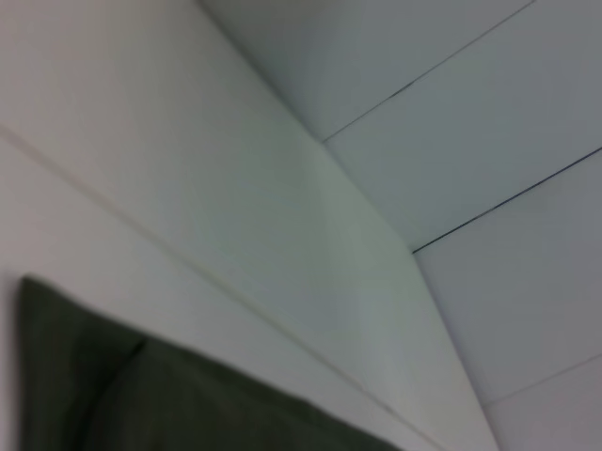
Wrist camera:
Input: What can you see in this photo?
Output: Pale panels with thin seams, a smooth whitish surface, a dark greenish shape
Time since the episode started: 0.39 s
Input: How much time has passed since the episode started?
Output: 0.39 seconds have passed since the episode started.
Input: How far away from the viewer does the point at x=142, y=396 sit? Measure in cm. Number only.
Output: 26.2
Input: Find the depth of the point at x=165, y=343. Measure in cm. Number only.
Output: 31.1
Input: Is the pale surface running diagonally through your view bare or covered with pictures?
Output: It is bare, with only a thin line running along it.
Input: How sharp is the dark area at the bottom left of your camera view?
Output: Blurry and out of focus
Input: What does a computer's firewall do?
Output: Filters network traffic to block unwanted connections
